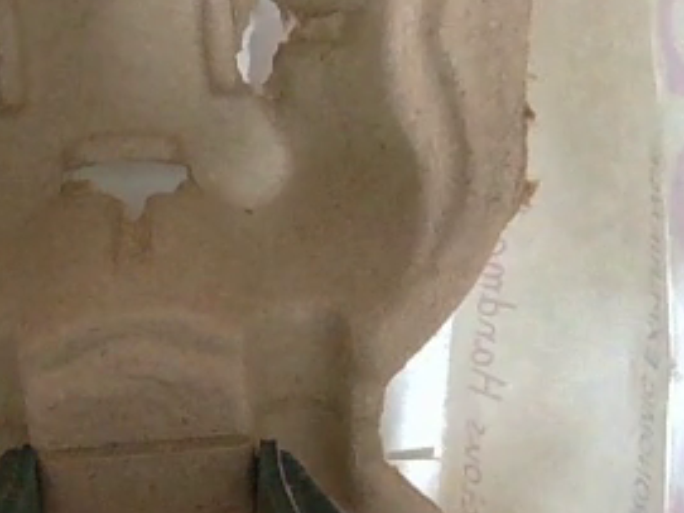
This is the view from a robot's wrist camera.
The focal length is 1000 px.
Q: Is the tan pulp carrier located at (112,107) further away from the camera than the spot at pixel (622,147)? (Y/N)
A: N
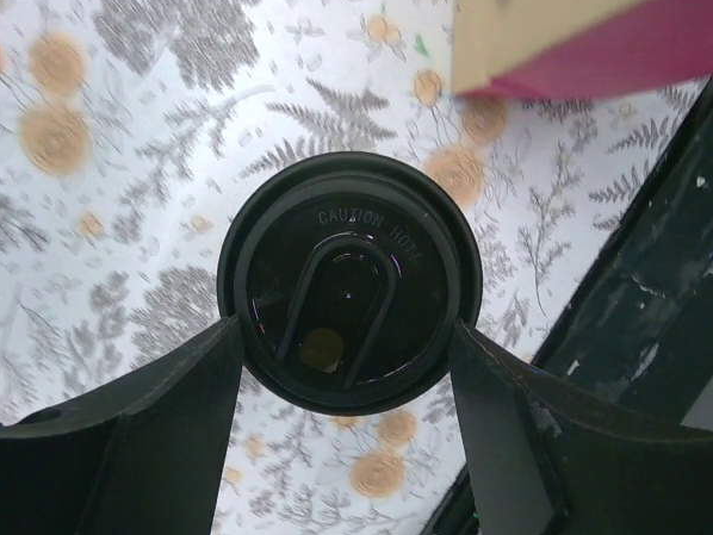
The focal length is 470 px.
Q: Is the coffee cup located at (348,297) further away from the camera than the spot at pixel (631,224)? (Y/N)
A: N
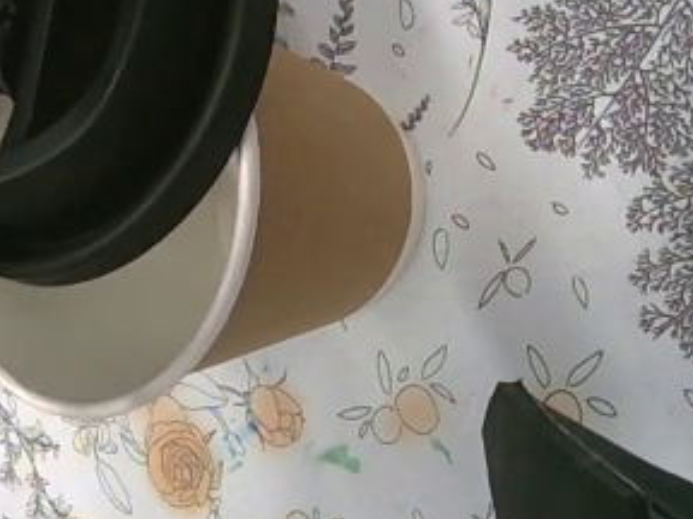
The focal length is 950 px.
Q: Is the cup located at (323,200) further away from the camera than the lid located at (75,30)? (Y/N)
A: Y
